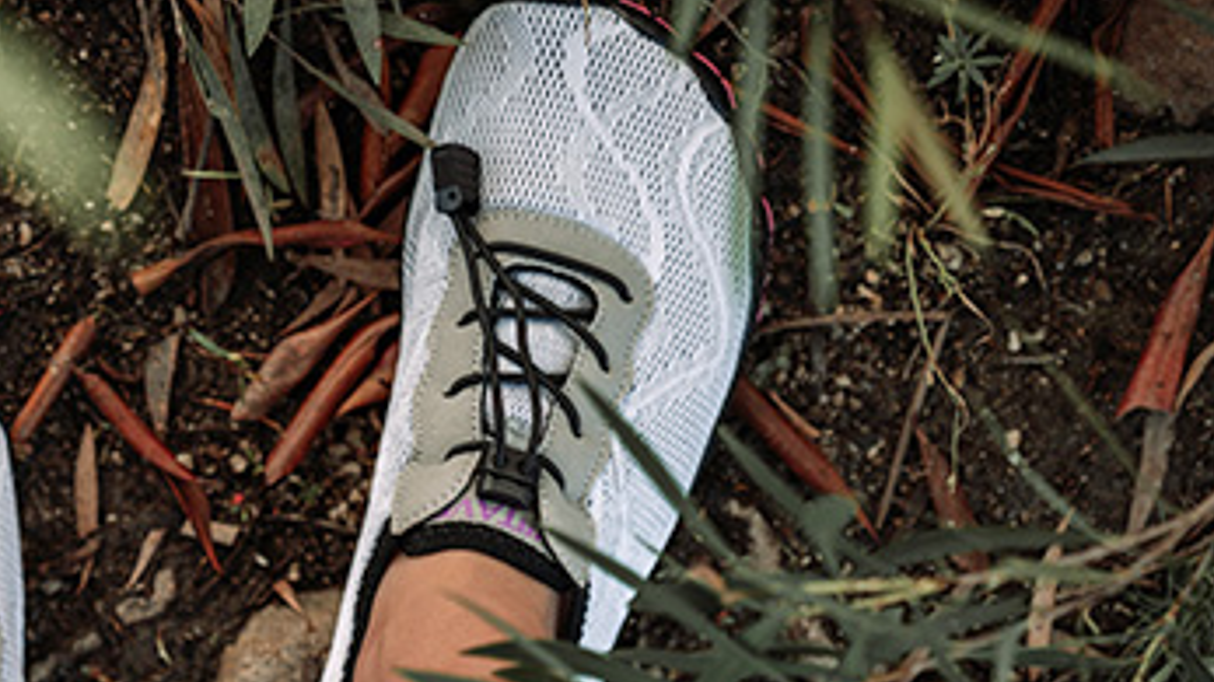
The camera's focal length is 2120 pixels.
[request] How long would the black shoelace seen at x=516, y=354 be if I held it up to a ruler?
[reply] 11.6 cm end to end.
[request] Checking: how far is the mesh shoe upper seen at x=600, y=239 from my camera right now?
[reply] About 69.0 cm from the camera.
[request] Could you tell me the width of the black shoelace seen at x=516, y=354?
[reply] Close to 5.3 cm.
